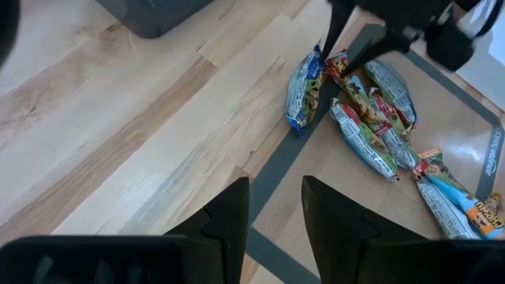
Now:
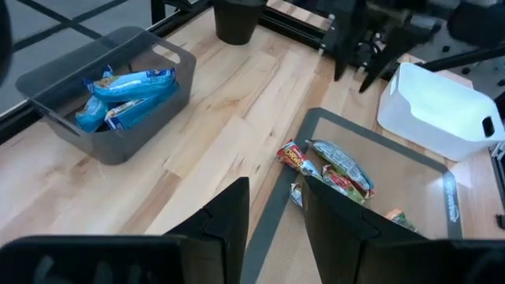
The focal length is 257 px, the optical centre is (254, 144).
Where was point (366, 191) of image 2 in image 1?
[410, 123]
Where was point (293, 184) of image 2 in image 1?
[335, 99]
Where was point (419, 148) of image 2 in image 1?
[477, 95]
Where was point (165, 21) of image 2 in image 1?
out of view
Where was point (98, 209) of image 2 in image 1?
[128, 81]
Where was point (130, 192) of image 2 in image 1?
[162, 70]
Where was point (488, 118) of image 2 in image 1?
out of view
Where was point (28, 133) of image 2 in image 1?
out of view
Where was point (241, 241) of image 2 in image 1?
on the gripper
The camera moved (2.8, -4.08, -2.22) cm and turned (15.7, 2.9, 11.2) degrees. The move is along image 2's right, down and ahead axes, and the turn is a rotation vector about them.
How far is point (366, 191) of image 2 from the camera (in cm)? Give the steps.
Same point in image 1: (410, 123)
Lens distortion: small
Corrected for the turn = (410, 123) rotated by (-15.7, -2.9, -11.2) degrees = (393, 165)
Shift in x = 393 − 366 = 27 px
Pixels from centre = 393 − 254 = 139 px
Depth = (focal length × move right − pixels from centre × move ahead) / shift = (257 × 2.8 − 139 × (-2.22)) / 27 = (719.6 − (-308.58)) / 27 = 1028.18 / 27 = 38.1 cm
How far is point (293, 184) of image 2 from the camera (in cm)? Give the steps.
Same point in image 1: (335, 99)
Lens distortion: small
Corrected for the turn = (335, 99) rotated by (-15.7, -2.9, -11.2) degrees = (317, 156)
Shift in y = 156 − 184 = -28 px
Pixels from centre = 156 − 144 = 12 px
Depth = (focal length × move down − pixels from centre × move ahead) / shift = (257 × (-4.08) − 12 × (-2.22)) / (-28) = (-1048.56 − (-26.64)) / (-28) = -1021.92 / (-28) = 36.5 cm
